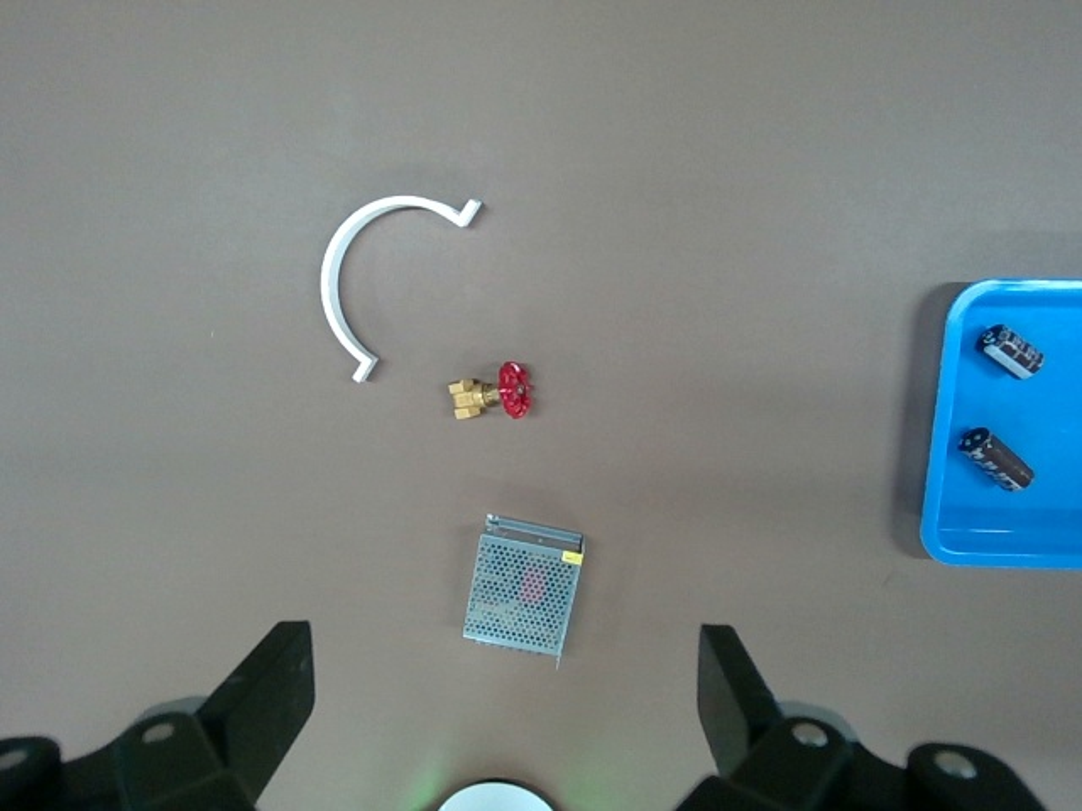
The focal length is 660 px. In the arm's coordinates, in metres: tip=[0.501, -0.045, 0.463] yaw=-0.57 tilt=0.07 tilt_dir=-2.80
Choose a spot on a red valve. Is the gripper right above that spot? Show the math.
Red valve: pixel (516, 387)
Where the gripper would land: (558, 405)
Gap right in the image ≈ -0.037 m
Gap up in the image ≈ 0.022 m
Image right, in the arm's axes = (cos(yaw), sin(yaw)) = (cos(-0.57), sin(-0.57)) = (0.842, -0.540)
Image up, in the arm's axes = (-sin(yaw), cos(yaw)) = (0.540, 0.842)
Move = gap right · image right + gap up · image up = -0.037 · (0.842, -0.540) + 0.022 · (0.540, 0.842) = (-0.019, 0.039) m
New position = tip + move = (0.501, -0.045) + (-0.019, 0.039) = (0.482, -0.006) m
Length of the move = √((-0.019)² + 0.039²) = 0.043 m
Lined up (within 0.02 m)? 0.043 ≥ 0.02, so no
